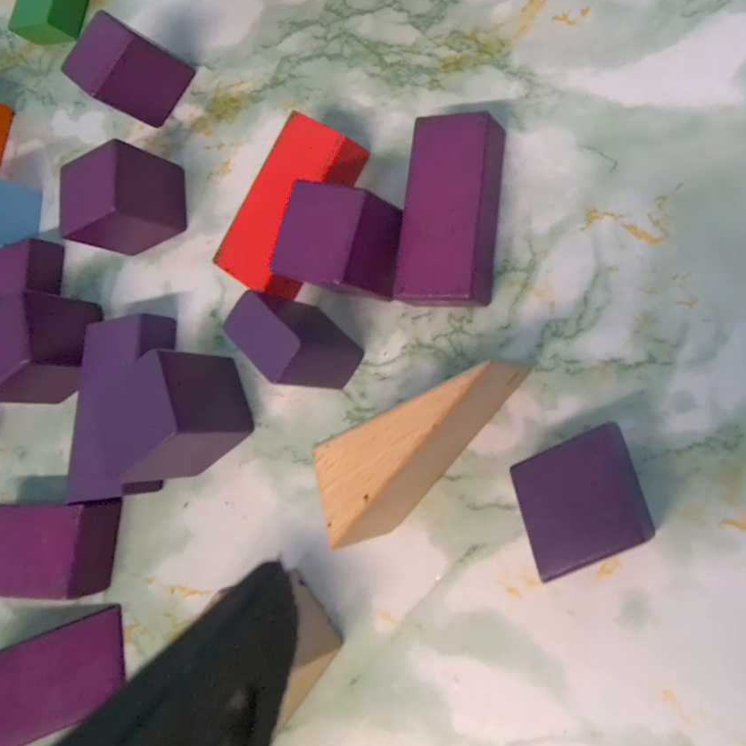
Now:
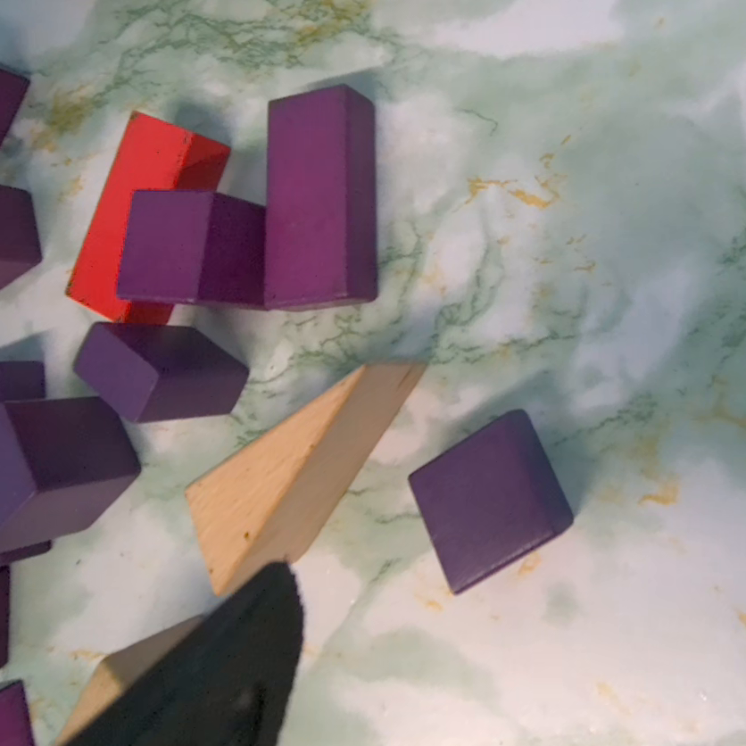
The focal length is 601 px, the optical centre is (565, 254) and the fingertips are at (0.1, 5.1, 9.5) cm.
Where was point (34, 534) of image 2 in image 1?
[156, 471]
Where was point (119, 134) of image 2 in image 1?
[275, 128]
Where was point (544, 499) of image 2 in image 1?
[630, 509]
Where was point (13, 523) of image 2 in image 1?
[153, 457]
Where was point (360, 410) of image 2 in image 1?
[474, 402]
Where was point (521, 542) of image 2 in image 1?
[606, 545]
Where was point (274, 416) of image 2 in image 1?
[384, 397]
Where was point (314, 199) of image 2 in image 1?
[448, 208]
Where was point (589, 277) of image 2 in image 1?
[690, 311]
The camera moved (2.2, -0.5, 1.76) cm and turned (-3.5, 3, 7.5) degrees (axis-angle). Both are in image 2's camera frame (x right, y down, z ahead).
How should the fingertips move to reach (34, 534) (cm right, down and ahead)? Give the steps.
Match in image 1: (156, 471)
Lens distortion: small
With the camera's turn undone = (156, 471) rotated by (3.5, -3, -7.5) degrees = (149, 491)
Shift in x = 149 - 34 = 115 px
Pixels from centre = 149 - 565 = -416 px
Depth = (focal length × move right - pixels from centre × move ahead) / shift = (601 × 2.2 - (-416) × 1.76) / 115 = (1322.2 - (-732.16)) / 115 = 2054.36 / 115 = 17.9 cm
Right of the camera ≈ -16.0 cm
Down from the camera ≈ 7.8 cm
Offset = (right, down, depth) - fingertips = (-16.0, 7.8, 17.9) - (0.1, 5.1, 9.5) = (-16.1, 2.7, 8.4) cm
Between the fingers? no
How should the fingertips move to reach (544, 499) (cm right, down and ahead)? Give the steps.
Match in image 1: (630, 509)
Lens distortion: small
With the camera's turn undone = (630, 509) rotated by (3.5, -3, -7.5) degrees = (627, 457)
Shift in x = 627 - 544 = 83 px
Pixels from centre = 627 - 565 = 62 px
Depth = (focal length × move right - pixels from centre × move ahead) / shift = (601 × 2.2 - 62 × 1.76) / 83 = (1322.2 - 109.12) / 83 = 1213.08 / 83 = 14.6 cm
Right of the camera ≈ -0.5 cm
Down from the camera ≈ 5.6 cm
Offset = (right, down, depth) - fingertips = (-0.5, 5.6, 14.6) - (0.1, 5.1, 9.5) = (-0.6, 0.5, 5.1) cm
Between the fingers? no
